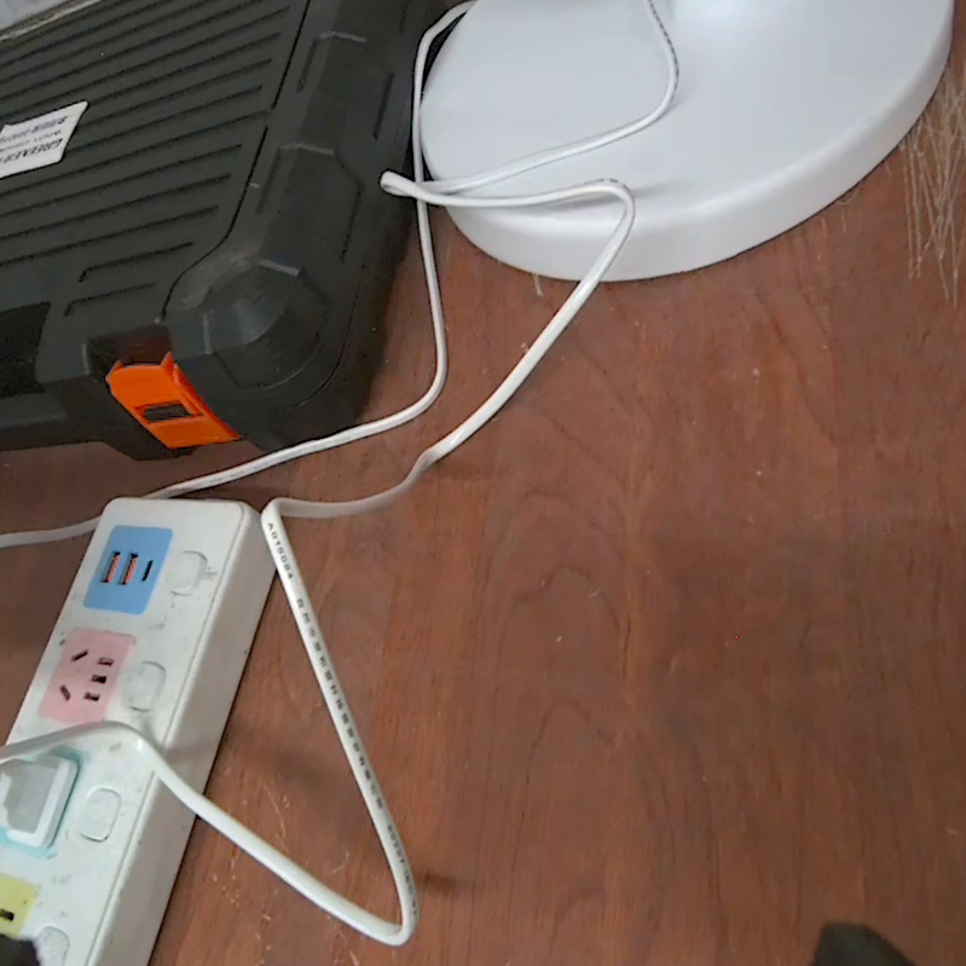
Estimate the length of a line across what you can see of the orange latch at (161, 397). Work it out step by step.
Real span ~ 4.1 cm
Opposite edges: (133, 363), (202, 445)
Span in pixels = sqrt((202 - 133)**2 + (445 - 363)**2) = 107 px
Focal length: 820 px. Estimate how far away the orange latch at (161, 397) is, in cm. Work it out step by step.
Distance from the camera = focal length * real span / span in pixels = 820 * 4.1 / 107 = 31.4 cm
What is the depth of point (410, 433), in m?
0.33
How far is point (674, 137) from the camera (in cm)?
30.4
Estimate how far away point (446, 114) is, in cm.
36.2
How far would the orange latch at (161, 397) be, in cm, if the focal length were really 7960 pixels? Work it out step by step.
Distance from the camera = focal length * real span / span in pixels = 7960 * 4.1 / 107 = 305.0 cm
